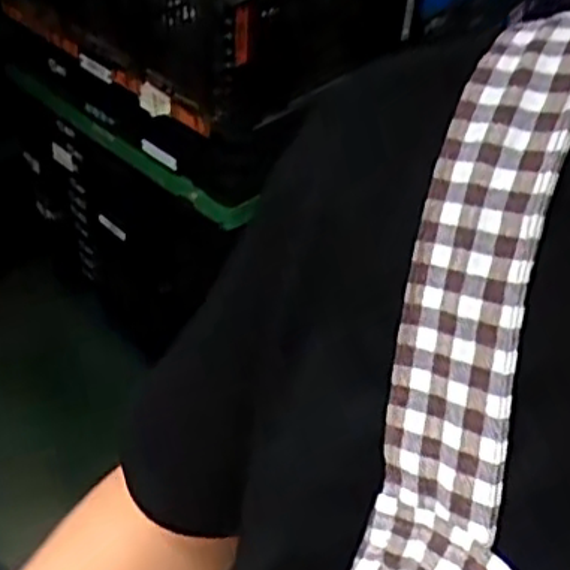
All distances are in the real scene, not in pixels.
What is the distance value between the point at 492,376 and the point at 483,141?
2.48 inches

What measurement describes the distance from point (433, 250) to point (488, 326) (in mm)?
27

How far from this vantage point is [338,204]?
1.273 meters

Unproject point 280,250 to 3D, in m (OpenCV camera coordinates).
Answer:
(-0.007, -0.051, 1.239)

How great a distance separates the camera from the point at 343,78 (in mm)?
1142

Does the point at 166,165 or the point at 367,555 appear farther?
the point at 166,165

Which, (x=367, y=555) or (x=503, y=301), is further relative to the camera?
(x=367, y=555)

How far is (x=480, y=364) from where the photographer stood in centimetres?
22.2

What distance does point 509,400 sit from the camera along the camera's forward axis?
0.217 metres

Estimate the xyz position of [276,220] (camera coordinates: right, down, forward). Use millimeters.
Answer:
(-13, -92, 1193)

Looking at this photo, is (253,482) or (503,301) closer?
(503,301)

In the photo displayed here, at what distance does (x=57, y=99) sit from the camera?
1.195m

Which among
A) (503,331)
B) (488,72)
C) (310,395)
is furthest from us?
(310,395)

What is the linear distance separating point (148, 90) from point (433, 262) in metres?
0.873

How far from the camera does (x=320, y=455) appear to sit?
262mm

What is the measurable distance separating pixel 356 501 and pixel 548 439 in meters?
0.063

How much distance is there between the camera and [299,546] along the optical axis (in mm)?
268

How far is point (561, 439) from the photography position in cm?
20.9

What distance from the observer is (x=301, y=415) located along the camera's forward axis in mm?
272

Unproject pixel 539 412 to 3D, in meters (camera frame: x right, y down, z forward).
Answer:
(0.063, 0.032, 0.212)

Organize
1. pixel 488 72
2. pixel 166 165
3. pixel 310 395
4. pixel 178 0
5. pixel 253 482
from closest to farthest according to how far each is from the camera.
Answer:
1. pixel 488 72
2. pixel 310 395
3. pixel 253 482
4. pixel 178 0
5. pixel 166 165

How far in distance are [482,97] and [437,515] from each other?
0.115 metres
